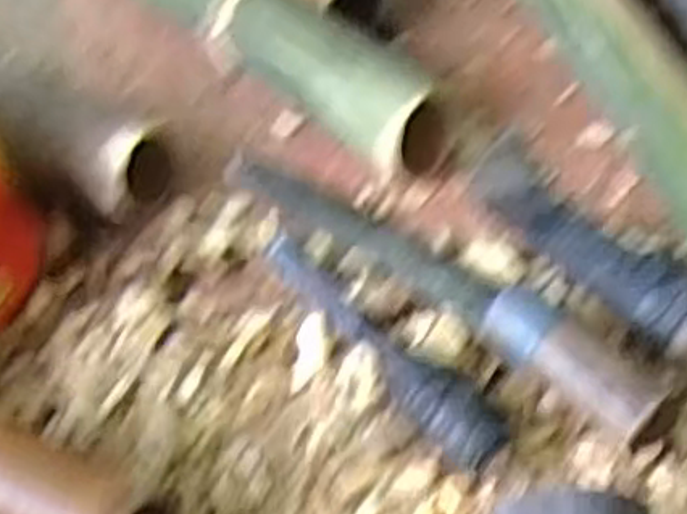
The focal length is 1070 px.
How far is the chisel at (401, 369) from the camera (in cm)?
57.8
